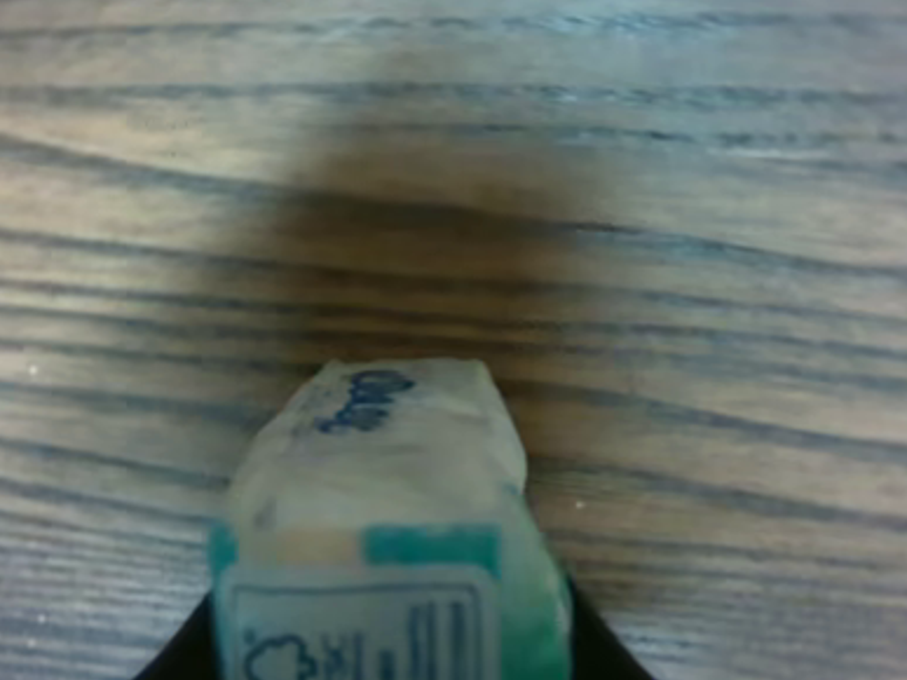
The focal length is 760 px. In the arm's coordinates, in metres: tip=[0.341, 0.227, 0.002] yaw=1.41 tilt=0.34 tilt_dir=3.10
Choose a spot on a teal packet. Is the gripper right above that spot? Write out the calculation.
Teal packet: pixel (392, 599)
Where the gripper would land: (421, 523)
Gap right in the picture ≈ 0.000 m
Gap up in the picture ≈ 0.013 m, ignoring height (the point only appears below the landing spot because of the viewpoint)
Picture right, in the arm's axes = (cos(yaw), sin(yaw)) = (cos(1.41), sin(1.41)) = (0.160, 0.987)
Picture up, in the arm's axes = (-sin(yaw), cos(yaw)) = (-0.987, 0.160)
Move = gap right × picture right + gap up × picture up = 0.000 × (0.160, 0.987) + 0.013 × (-0.987, 0.160) = (-0.013, 0.002) m
Goal = tip + move = (0.341, 0.227) + (-0.013, 0.002) = (0.328, 0.229) m
Length of the move = √((-0.013)² + 0.002²) = 0.013 m
Lined up (within 0.02 m)? 0.013 < 0.02, so yes
